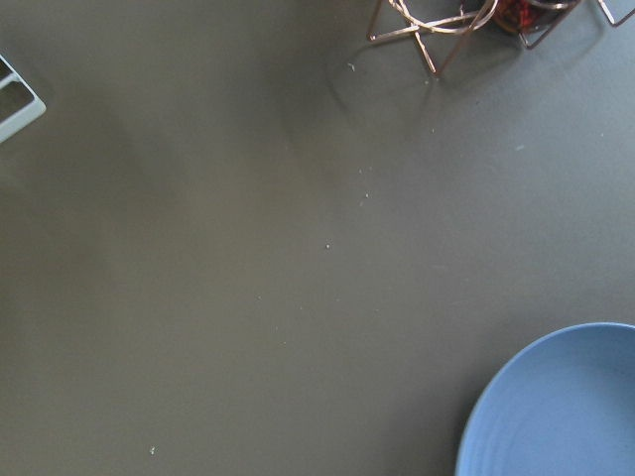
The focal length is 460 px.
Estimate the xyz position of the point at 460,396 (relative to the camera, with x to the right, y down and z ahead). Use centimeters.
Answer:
(9.9, 10.7, 31.8)

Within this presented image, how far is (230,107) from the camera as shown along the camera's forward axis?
1.128 ft

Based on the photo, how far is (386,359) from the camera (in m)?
0.317

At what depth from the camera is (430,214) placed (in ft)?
1.127

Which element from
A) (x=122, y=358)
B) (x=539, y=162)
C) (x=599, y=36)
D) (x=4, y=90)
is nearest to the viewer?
(x=122, y=358)

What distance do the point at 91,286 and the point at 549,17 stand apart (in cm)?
40.5

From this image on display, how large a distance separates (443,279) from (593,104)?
20.3 centimetres

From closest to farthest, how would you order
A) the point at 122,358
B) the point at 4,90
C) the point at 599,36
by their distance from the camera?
the point at 122,358
the point at 4,90
the point at 599,36

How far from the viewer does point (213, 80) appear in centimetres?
34.7

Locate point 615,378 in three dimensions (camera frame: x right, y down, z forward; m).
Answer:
(0.206, 0.095, 0.318)

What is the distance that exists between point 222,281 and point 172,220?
5.5 cm

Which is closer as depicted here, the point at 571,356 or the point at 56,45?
the point at 571,356

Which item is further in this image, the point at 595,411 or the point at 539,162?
the point at 539,162

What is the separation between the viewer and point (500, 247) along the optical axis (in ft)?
1.130

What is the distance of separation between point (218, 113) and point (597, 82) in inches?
12.37

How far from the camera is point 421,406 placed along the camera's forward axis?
12.34 inches

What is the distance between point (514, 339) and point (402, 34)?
0.253 m

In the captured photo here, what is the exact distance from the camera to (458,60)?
0.376 meters

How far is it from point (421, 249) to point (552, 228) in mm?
106

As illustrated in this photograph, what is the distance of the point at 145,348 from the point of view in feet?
0.987

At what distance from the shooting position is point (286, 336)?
0.313 meters

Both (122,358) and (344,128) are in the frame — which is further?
(344,128)

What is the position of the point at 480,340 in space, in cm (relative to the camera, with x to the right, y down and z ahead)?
(11.6, 7.1, 32.8)
